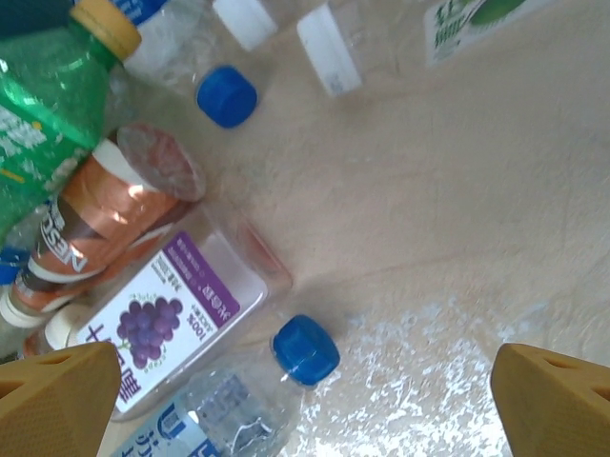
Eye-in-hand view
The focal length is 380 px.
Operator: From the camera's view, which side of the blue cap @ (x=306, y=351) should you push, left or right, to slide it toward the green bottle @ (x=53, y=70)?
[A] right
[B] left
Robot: [A] right
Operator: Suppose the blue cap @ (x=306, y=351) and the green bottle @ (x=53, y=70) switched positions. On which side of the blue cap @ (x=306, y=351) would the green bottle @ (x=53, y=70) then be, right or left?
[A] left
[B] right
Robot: [B] right
